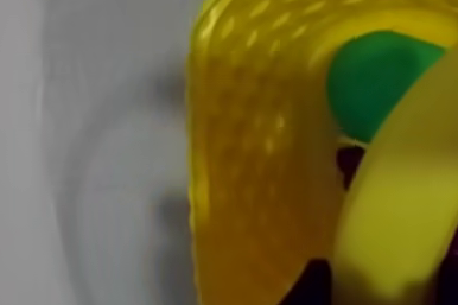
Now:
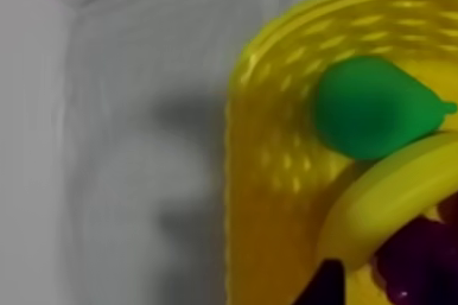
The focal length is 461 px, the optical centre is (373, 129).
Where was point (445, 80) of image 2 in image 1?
[424, 29]
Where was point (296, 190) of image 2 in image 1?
[270, 151]
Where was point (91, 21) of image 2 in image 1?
out of view
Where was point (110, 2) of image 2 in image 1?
out of view
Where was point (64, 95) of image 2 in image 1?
[41, 73]
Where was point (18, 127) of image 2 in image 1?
out of view
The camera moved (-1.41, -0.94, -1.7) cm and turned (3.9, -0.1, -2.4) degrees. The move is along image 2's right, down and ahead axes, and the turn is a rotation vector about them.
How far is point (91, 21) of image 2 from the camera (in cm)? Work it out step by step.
Match in image 1: out of view, so can't triangulate
Depth by eye ~ 37.9 cm
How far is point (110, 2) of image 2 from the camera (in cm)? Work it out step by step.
Match in image 1: out of view, so can't triangulate
Depth by eye ~ 37.7 cm
